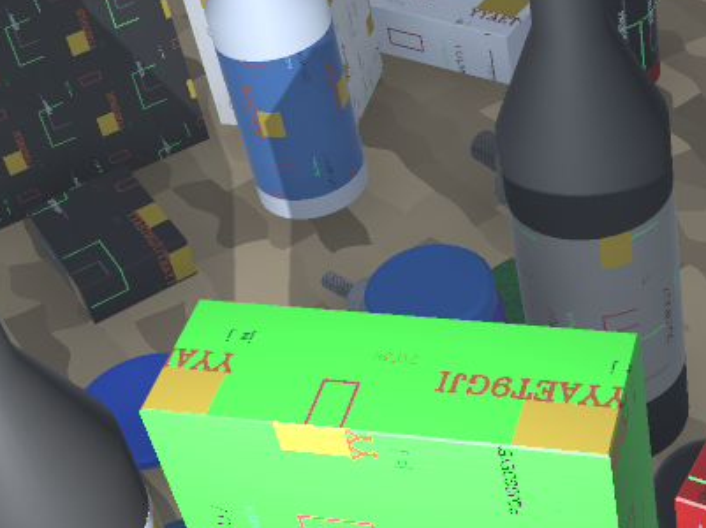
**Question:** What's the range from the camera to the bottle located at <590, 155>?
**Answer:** 63.7 cm

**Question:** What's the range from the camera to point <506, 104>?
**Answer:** 66.1 cm

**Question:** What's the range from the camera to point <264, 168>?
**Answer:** 93.5 cm

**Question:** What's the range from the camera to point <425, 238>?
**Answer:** 91.8 cm

